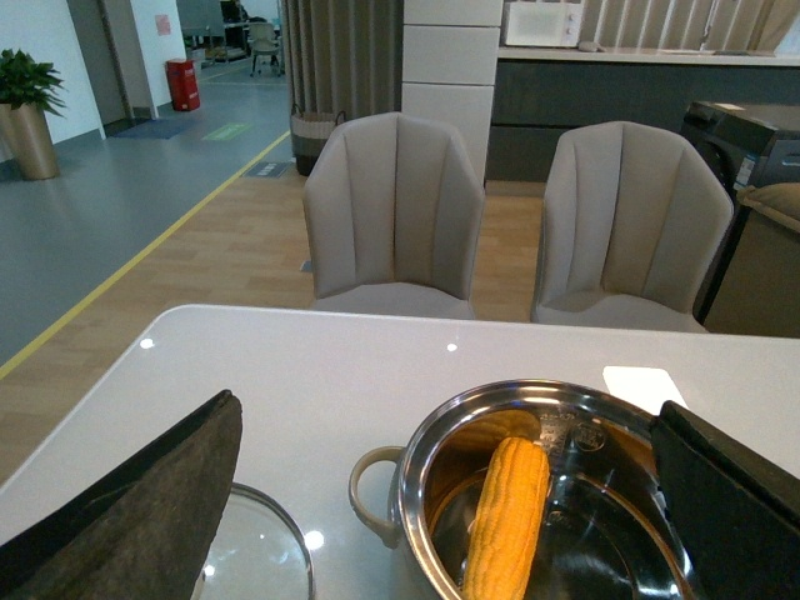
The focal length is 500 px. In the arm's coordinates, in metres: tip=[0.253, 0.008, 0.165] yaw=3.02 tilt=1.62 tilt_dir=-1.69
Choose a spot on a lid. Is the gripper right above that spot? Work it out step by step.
Lid: pixel (259, 556)
Spot straight below the gripper: below the picture
Error right in the picture ≈ -0.127 m
Error up in the picture ≈ 0.212 m
Picture right, in the arm's axes = (cos(yaw), sin(yaw)) = (cos(3.02), sin(3.02)) = (-0.993, 0.121)
Picture up, in the arm's axes = (-sin(yaw), cos(yaw)) = (-0.121, -0.993)
Move = error right × picture right + error up × picture up = -0.127 × (-0.993, 0.121) + 0.212 × (-0.121, -0.993) = (0.100, -0.226) m
Target = tip + move = (0.253, 0.008) + (0.100, -0.226) = (0.353, -0.218) m
Length of the move = √(0.100² + (-0.226)²) = 0.247 m
Lined up (within 0.02 m)? 0.247 ≥ 0.02, so no
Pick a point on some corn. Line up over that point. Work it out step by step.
Corn: pixel (504, 538)
Spot straight below the gripper: below the picture
Error right in the picture ≈ 0.068 m
Error up in the picture ≈ 0.150 m
Picture right, in the arm's axes = (cos(yaw), sin(yaw)) = (cos(3.02), sin(3.02)) = (-0.993, 0.121)
Picture up, in the arm's axes = (-sin(yaw), cos(yaw)) = (-0.121, -0.993)
Move = error right × picture right + error up × picture up = 0.068 × (-0.993, 0.121) + 0.150 × (-0.121, -0.993) = (-0.086, -0.141) m
Target = tip + move = (0.253, 0.008) + (-0.086, -0.141) = (0.167, -0.133) m
Length of the move = √((-0.086)² + (-0.141)²) = 0.165 m
Lined up before the move (within 0.02 m)? 0.165 ≥ 0.02, so no
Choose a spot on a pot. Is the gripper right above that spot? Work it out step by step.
Pot: pixel (609, 544)
Spot straight below the gripper: below the picture
Error right in the picture ≈ 0.171 m
Error up in the picture ≈ 0.194 m
Picture right, in the arm's axes = (cos(yaw), sin(yaw)) = (cos(3.02), sin(3.02)) = (-0.993, 0.121)
Picture up, in the arm's axes = (-sin(yaw), cos(yaw)) = (-0.121, -0.993)
Move = error right × picture right + error up × picture up = 0.171 × (-0.993, 0.121) + 0.194 × (-0.121, -0.993) = (-0.193, -0.172) m
Target = tip + move = (0.253, 0.008) + (-0.193, -0.172) = (0.060, -0.164) m
Length of the move = √((-0.193)² + (-0.172)²) = 0.259 m
Lined up (within 0.02 m)? 0.259 ≥ 0.02, so no
